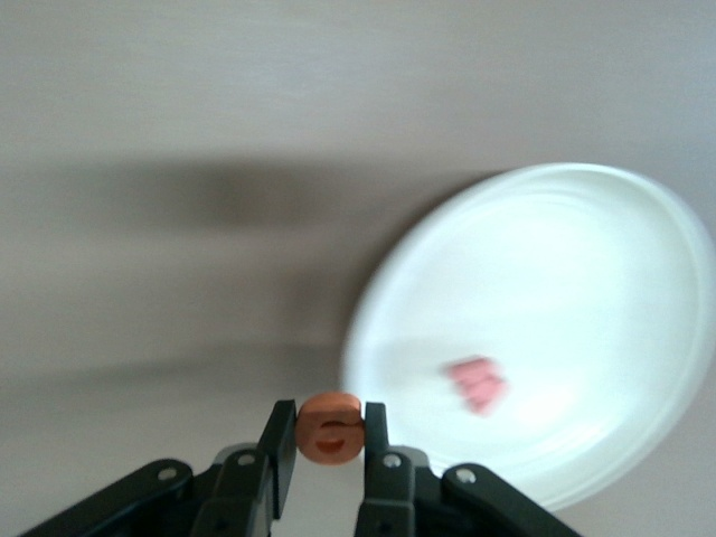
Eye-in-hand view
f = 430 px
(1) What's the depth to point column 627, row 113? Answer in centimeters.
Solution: 21.4 centimeters
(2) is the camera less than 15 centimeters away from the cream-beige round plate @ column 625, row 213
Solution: no
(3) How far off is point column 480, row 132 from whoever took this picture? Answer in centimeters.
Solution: 20.2 centimeters
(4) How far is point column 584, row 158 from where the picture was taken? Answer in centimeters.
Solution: 21.6 centimeters
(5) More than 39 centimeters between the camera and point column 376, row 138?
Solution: no
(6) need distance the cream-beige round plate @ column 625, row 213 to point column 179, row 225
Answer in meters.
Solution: 0.216 meters
